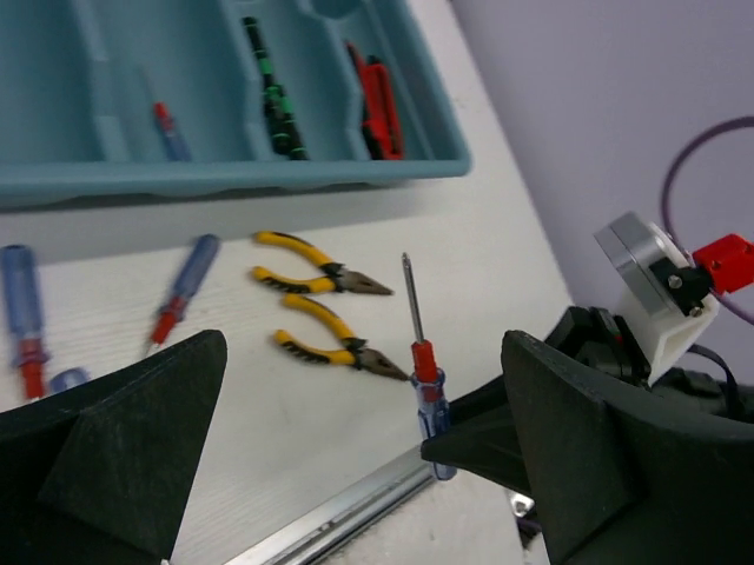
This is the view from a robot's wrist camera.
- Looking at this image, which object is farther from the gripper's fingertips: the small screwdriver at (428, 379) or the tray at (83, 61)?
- the tray
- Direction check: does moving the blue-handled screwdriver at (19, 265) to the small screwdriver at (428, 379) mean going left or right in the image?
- right
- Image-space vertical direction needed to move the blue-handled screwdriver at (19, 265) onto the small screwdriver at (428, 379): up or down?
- down
